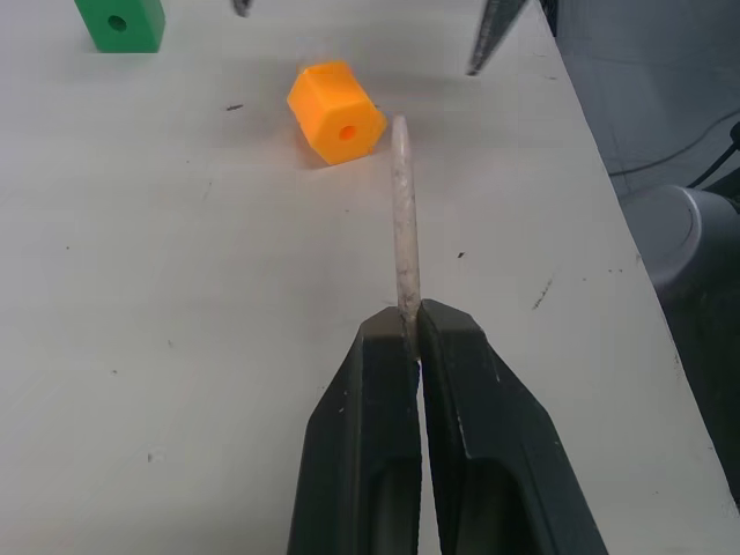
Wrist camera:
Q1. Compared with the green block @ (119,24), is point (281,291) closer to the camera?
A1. Yes.

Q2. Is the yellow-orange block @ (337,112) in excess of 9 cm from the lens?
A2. Yes.

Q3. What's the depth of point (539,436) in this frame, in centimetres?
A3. 6.3 cm.

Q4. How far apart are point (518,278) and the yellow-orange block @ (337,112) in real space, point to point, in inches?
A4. 3.5 in.

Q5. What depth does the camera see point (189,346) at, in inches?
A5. 5.7 in.

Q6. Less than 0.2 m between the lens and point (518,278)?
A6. Yes.

